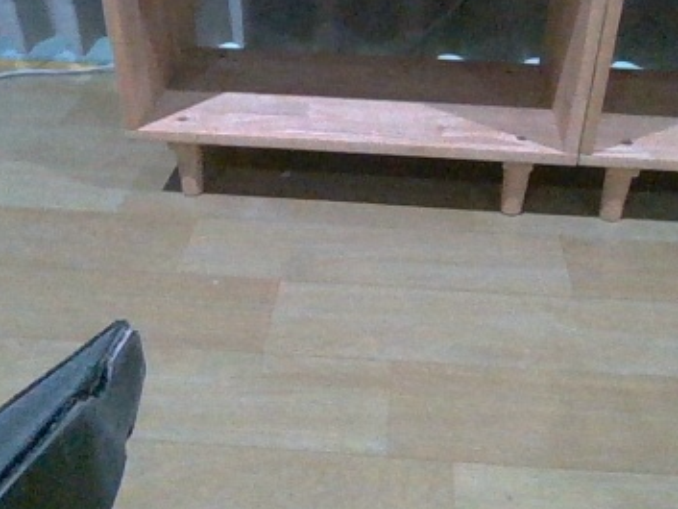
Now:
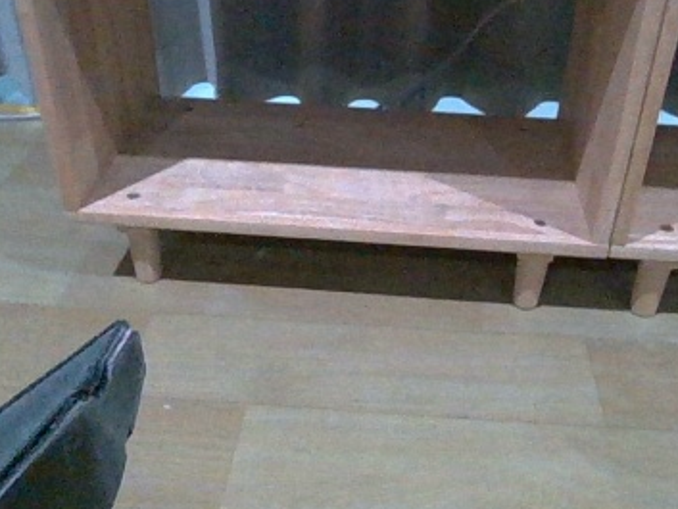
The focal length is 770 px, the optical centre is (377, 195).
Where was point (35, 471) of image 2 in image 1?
on the gripper
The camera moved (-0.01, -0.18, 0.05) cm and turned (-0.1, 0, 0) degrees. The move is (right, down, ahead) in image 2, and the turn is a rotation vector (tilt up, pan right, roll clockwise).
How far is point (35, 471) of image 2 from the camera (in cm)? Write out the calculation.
In image 1: it moves with the camera, so can't triangulate
Depth by eye ≈ 7.5 cm
